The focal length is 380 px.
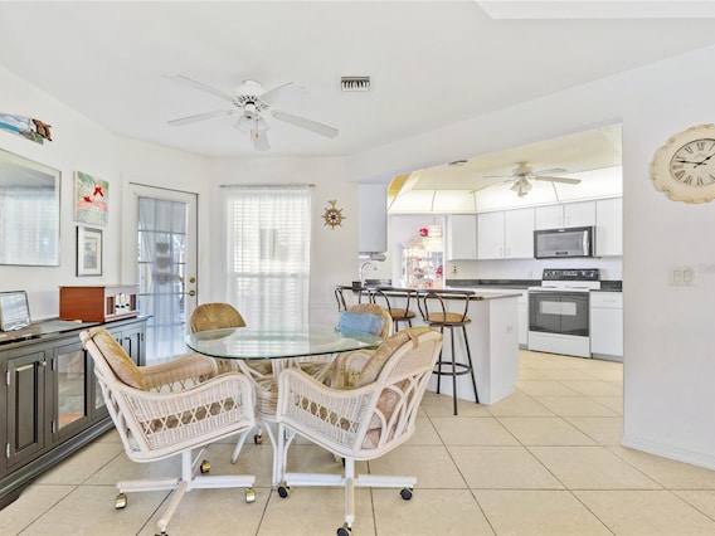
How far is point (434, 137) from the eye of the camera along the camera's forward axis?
3.67 meters

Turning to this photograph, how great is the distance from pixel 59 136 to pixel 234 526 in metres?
3.07

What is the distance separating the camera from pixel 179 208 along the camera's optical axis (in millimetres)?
4286

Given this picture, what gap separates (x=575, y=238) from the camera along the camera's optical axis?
5.46 meters

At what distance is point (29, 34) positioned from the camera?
2.03 metres

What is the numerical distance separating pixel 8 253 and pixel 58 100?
1301 millimetres

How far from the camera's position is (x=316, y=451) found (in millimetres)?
2449

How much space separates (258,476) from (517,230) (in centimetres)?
529

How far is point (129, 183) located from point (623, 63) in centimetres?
425

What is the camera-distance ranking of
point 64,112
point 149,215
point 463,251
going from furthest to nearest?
point 463,251
point 149,215
point 64,112

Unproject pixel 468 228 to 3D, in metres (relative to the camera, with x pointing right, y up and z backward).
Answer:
(1.88, 0.67, -6.51)

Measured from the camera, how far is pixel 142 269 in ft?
13.0

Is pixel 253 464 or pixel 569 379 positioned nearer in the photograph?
pixel 253 464

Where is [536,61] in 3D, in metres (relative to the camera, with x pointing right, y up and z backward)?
(1.13, 1.31, -2.44)

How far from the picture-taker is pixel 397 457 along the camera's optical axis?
2.38m

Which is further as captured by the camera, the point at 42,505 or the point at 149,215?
the point at 149,215

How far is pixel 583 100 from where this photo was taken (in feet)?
9.11

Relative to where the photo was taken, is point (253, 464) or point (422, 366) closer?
point (422, 366)

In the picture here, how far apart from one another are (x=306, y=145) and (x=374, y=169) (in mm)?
789

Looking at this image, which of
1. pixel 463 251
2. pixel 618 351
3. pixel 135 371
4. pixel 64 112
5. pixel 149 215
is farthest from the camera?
pixel 463 251

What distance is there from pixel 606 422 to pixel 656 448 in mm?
547

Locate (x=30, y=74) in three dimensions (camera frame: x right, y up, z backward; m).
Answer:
(-2.19, 1.29, -2.43)

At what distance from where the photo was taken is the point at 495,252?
6.30 meters
